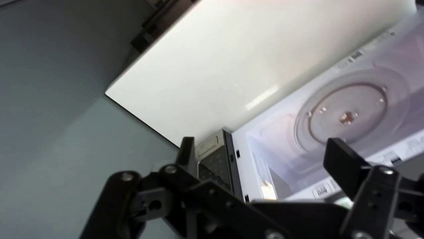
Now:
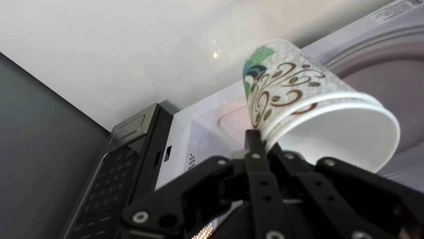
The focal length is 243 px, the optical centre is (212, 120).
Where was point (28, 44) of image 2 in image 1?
[149, 106]
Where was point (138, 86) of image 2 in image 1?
[208, 120]
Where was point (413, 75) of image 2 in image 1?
[359, 93]
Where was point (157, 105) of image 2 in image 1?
[222, 129]
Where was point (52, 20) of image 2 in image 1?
[166, 91]
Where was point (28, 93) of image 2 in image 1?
[146, 133]
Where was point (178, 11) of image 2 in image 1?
[234, 78]
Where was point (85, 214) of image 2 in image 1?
hidden
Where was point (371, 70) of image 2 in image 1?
[338, 94]
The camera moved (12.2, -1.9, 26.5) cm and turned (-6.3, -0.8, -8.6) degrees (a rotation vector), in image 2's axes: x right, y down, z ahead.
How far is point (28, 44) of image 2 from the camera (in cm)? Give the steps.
Match in image 1: (149, 106)
Lens distortion: small
Without the rotation = (149, 106) rotated by (6.3, 0.8, 8.6) degrees = (157, 70)
Shift in x = 157 − 28 = 129 px
Pixels from centre = 157 − 212 = -55 px
Depth = (focal length × move right − pixels from centre × move ahead) ÷ shift = (243 × 12.2 − (-55) × 26.5) ÷ 129 = (2964.6 − (-1457.5)) ÷ 129 = 4422.1 ÷ 129 = 34.3 cm
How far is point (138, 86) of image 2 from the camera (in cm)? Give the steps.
Match in image 1: (208, 120)
Lens distortion: small
Without the rotation = (208, 120) rotated by (6.3, 0.8, 8.6) degrees = (213, 93)
Shift in x = 213 − 138 = 75 px
Pixels from centre = 213 − 212 = 1 px
Depth = (focal length × move right − pixels from centre × move ahead) ÷ shift = (243 × 12.2 − 1 × 26.5) ÷ 75 = (2964.6 − 26.5) ÷ 75 = 2938.1 ÷ 75 = 39.2 cm
